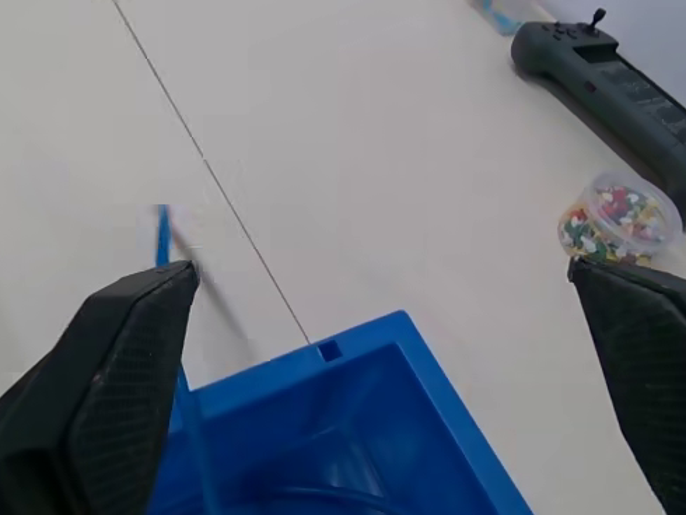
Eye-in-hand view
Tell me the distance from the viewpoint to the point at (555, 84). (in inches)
20.0 in

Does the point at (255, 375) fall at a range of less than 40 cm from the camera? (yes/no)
yes

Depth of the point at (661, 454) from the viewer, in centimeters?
7.8 cm

